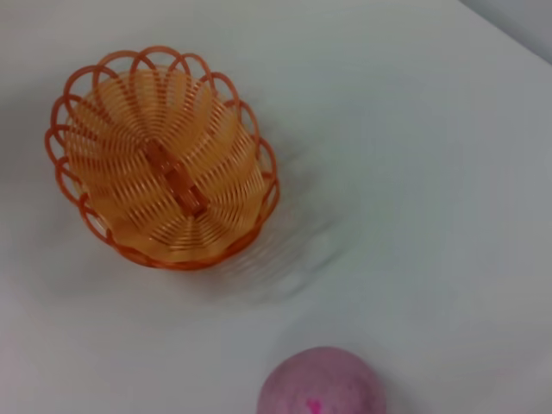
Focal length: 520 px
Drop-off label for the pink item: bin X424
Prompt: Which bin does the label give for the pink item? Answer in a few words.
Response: Bin X424

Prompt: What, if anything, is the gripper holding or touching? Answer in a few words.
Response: Nothing that can be seen

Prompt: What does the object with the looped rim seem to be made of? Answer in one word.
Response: Plastic

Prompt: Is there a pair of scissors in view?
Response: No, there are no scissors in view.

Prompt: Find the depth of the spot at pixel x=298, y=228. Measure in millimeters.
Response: 339 mm

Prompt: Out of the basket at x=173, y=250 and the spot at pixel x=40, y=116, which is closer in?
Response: the basket at x=173, y=250

